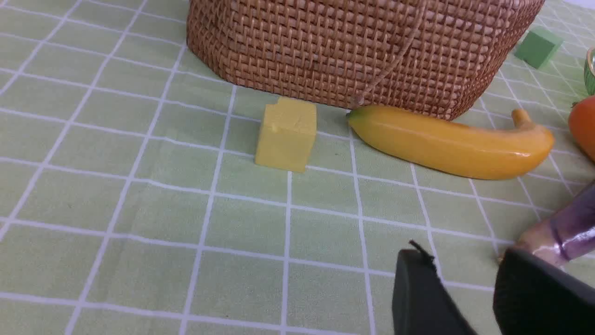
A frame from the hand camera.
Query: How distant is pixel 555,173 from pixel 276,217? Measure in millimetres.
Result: Approx. 290mm.
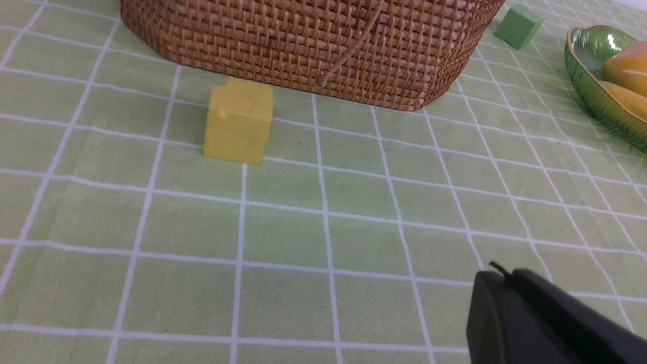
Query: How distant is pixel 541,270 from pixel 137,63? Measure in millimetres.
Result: Approx. 306mm.
